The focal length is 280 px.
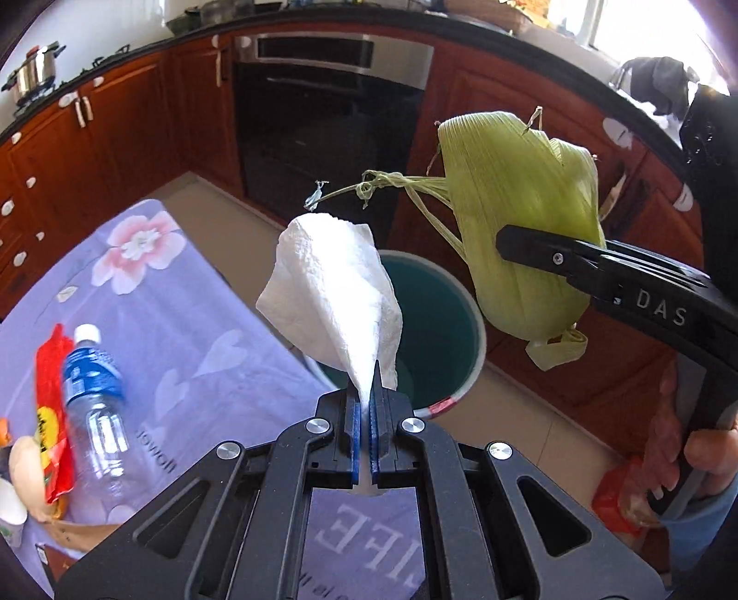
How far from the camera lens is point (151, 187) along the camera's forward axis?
96.3 cm

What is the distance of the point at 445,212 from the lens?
49.9cm

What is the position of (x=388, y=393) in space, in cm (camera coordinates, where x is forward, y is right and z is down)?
(9.8, 1.0, 3.4)

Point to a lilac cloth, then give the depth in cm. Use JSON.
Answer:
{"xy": [185, 300], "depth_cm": 25.2}

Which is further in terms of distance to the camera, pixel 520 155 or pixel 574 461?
pixel 574 461

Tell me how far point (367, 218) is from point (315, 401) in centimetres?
52.8

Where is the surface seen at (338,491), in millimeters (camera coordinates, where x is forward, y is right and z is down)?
(174, -17, 141)

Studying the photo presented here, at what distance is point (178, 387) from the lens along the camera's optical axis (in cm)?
20.0

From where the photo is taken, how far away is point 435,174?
0.469 m

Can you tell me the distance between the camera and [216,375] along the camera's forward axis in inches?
8.41

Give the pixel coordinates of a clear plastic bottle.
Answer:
(95, 397)

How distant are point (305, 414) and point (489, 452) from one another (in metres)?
0.170

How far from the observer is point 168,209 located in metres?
1.009

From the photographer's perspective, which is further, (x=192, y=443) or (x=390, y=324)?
(x=192, y=443)

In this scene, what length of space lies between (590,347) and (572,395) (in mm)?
198

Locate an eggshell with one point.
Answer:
(28, 466)

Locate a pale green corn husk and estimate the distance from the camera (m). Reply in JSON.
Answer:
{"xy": [517, 208], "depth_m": 0.120}

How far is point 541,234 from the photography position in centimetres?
11.1

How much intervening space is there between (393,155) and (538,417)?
0.834 m

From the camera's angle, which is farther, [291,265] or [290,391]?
[290,391]

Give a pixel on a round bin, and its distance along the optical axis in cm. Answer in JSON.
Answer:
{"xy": [443, 333], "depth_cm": 42.6}

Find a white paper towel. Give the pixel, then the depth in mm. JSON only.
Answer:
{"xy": [332, 296], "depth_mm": 113}

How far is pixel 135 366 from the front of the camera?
0.201 meters
